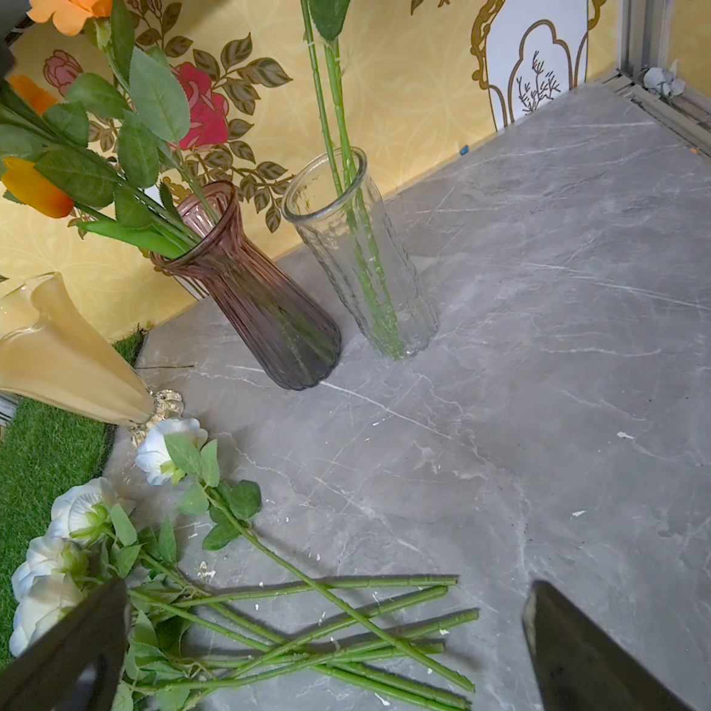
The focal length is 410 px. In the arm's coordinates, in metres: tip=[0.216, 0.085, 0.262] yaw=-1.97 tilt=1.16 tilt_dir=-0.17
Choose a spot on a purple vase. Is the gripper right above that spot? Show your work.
Purple vase: pixel (258, 302)
Where the gripper would land: (497, 664)
Offset right in the picture ≈ -0.139 m
Offset up in the picture ≈ 0.270 m
Picture right, in the arm's axes = (cos(yaw), sin(yaw)) = (cos(-1.97), sin(-1.97)) = (-0.389, -0.921)
Picture up, in the arm's axes = (-sin(yaw), cos(yaw)) = (0.921, -0.389)
Move = offset right * picture right + offset up * picture up = -0.139 * (-0.389, -0.921) + 0.270 * (0.921, -0.389) = (0.303, 0.023) m
Target = tip + move = (0.216, 0.085) + (0.303, 0.023) = (0.519, 0.108) m
Length of the move = sqrt(0.303^2 + 0.023^2) = 0.304 m
Lined up (within 0.02 m)? 0.304 >= 0.02, so no
